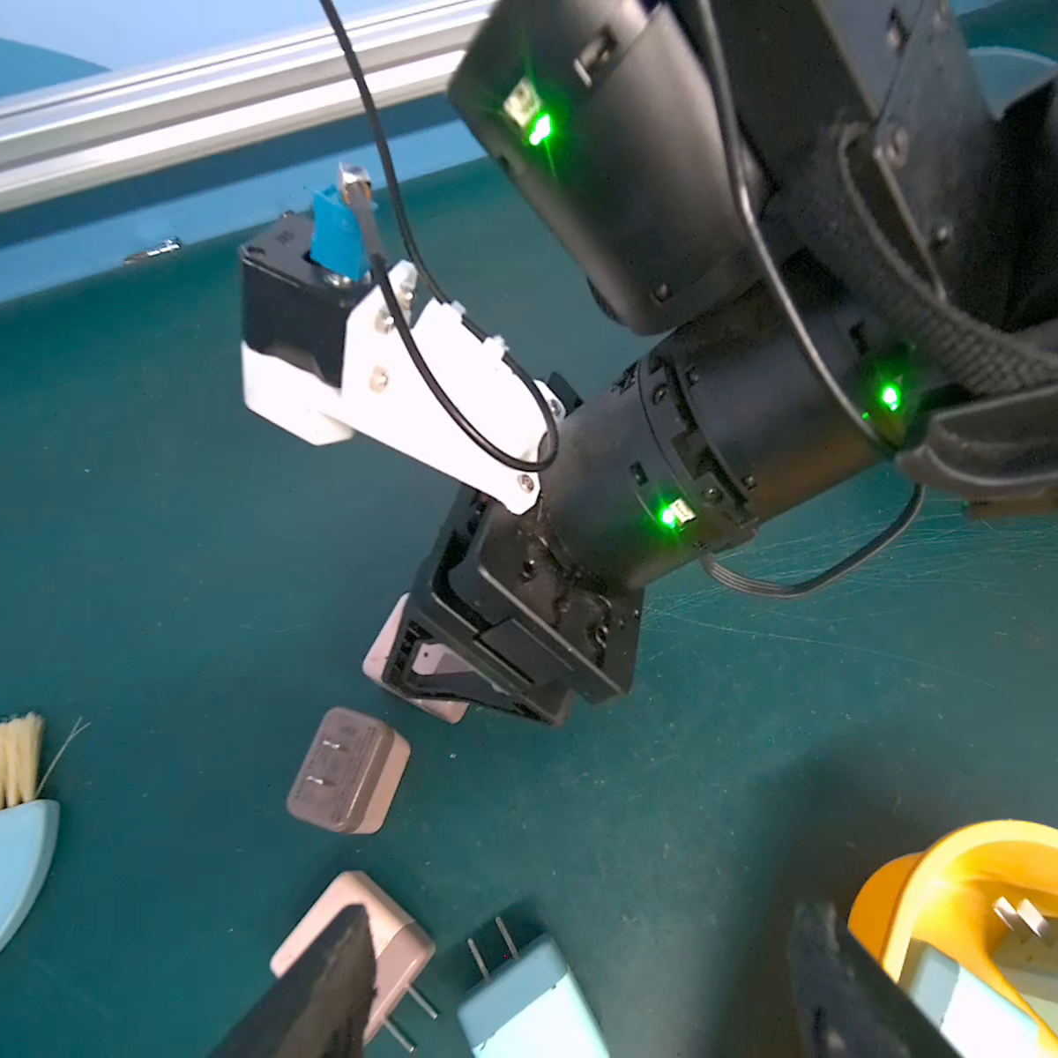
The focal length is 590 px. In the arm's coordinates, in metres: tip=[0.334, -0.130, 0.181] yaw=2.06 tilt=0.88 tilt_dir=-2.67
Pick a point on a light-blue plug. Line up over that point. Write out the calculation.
Light-blue plug: at (524, 1007)
Spot straight below the gripper: (577, 862)
Gap right in the image: about -0.019 m
Gap up in the image: about -0.042 m
Image right, in the arm's axes = (cos(yaw), sin(yaw)) = (cos(2.06), sin(2.06)) = (-0.470, 0.883)
Image up, in the arm's axes = (-sin(yaw), cos(yaw)) = (-0.883, -0.470)
Move = gap right * image right + gap up * image up = -0.019 * (-0.470, 0.883) + (-0.042) * (-0.883, -0.470) = (0.046, 0.003) m
Goal = tip + move = (0.334, -0.130) + (0.046, 0.003) = (0.380, -0.127) m
Distance to move = sqrt(0.046^2 + 0.003^2) = 0.046 m
Lined up before the move (within 0.02 m)? 0.046 >= 0.02, so no
